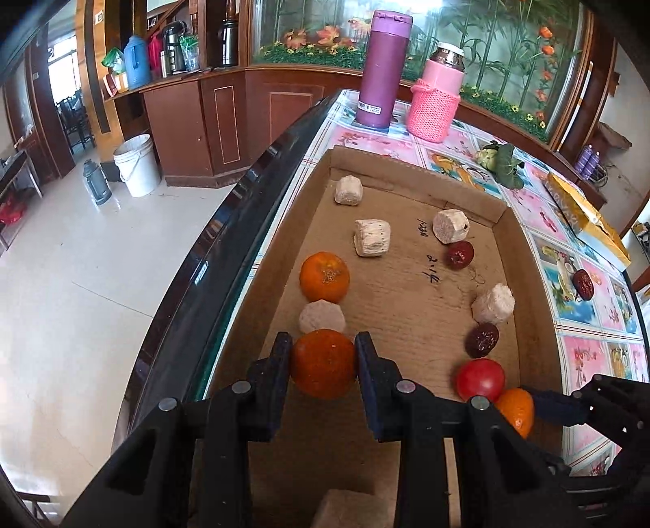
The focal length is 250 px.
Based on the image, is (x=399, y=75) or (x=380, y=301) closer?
(x=380, y=301)

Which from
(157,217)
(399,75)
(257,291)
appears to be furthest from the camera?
(157,217)

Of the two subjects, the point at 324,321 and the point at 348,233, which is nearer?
the point at 324,321

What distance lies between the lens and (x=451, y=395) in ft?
0.423

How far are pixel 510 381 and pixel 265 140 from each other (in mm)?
1495

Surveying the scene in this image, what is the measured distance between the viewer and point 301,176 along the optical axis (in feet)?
0.801

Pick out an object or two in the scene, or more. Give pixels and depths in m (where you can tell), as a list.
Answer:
- cardboard tray [406, 293]: 0.171 m
- orange [324, 364]: 0.102 m
- pale chunk [345, 508]
- pink knitted sleeve [434, 110]: 0.314 m

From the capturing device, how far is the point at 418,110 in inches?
13.05

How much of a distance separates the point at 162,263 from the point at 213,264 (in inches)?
44.33

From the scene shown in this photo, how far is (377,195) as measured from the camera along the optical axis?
9.24 inches

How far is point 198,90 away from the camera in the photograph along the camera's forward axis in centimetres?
87.7

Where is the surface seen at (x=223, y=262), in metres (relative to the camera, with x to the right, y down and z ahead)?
(-0.076, -0.008, 0.177)

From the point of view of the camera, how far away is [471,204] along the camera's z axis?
223 mm

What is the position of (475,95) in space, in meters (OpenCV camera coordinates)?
(0.793, -0.929, 0.874)

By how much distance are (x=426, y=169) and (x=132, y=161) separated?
1698 millimetres

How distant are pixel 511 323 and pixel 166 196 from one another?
176.3 centimetres

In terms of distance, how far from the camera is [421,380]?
0.135 meters

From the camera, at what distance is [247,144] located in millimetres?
1297
